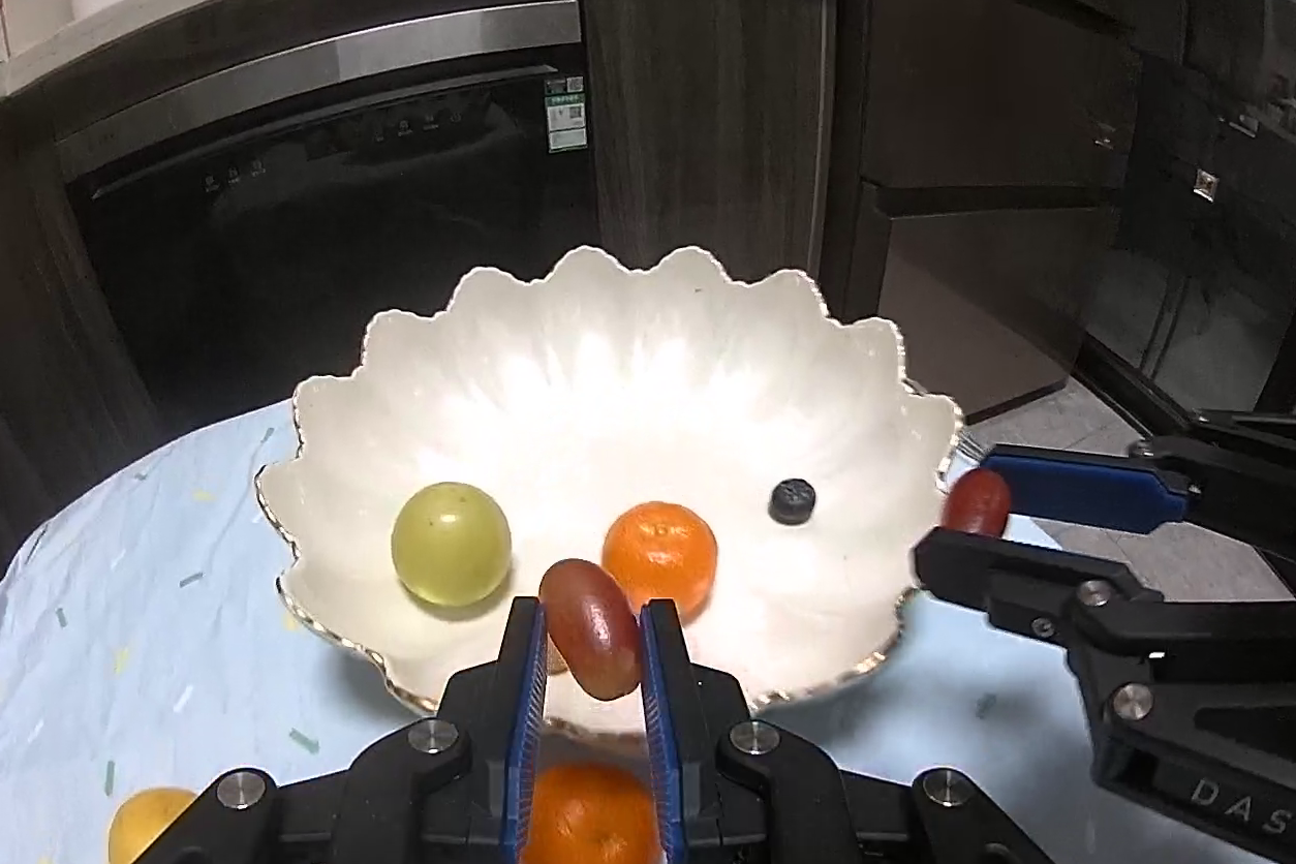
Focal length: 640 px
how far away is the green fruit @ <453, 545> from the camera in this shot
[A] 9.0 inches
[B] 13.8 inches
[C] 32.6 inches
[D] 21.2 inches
[A] 9.0 inches
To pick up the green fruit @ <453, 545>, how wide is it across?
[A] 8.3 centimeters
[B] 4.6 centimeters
[B] 4.6 centimeters
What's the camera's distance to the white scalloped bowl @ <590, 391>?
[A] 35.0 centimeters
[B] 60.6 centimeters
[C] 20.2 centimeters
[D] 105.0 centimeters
[A] 35.0 centimeters
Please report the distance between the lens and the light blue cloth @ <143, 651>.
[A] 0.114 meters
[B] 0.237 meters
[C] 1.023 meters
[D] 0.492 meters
[B] 0.237 meters
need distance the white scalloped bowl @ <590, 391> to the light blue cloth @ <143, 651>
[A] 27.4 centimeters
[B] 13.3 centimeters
[A] 27.4 centimeters
